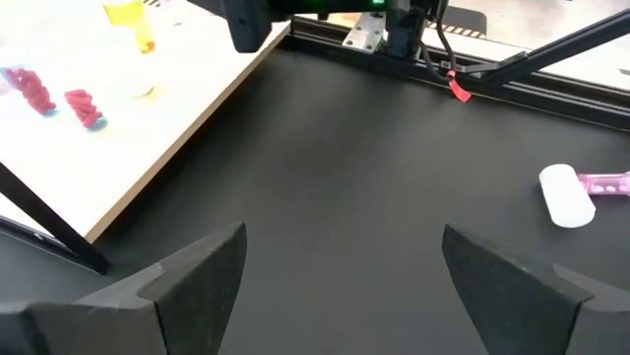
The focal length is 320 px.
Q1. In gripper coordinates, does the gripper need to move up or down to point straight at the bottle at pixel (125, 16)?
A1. It's up.

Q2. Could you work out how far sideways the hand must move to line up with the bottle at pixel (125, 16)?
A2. Maybe 226 millimetres to the left.

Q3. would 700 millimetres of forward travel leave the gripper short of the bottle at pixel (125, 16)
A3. No.

